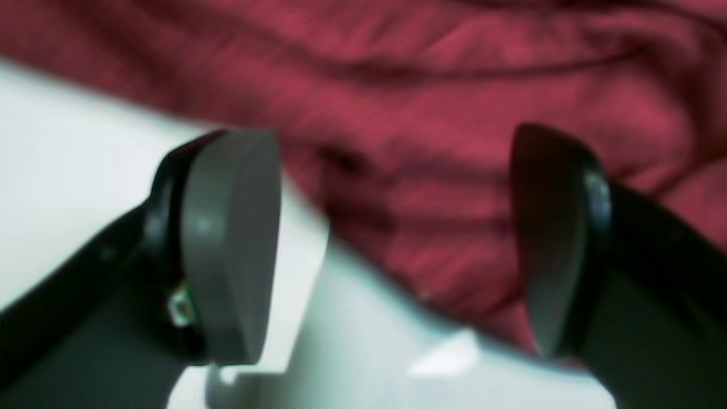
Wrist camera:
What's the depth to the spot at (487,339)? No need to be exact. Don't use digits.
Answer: sixteen centimetres
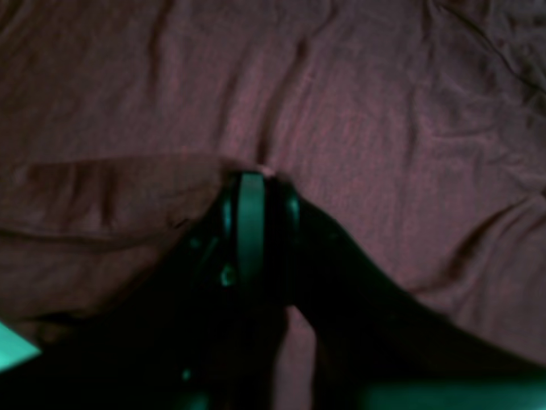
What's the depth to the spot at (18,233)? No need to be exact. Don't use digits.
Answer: twelve centimetres
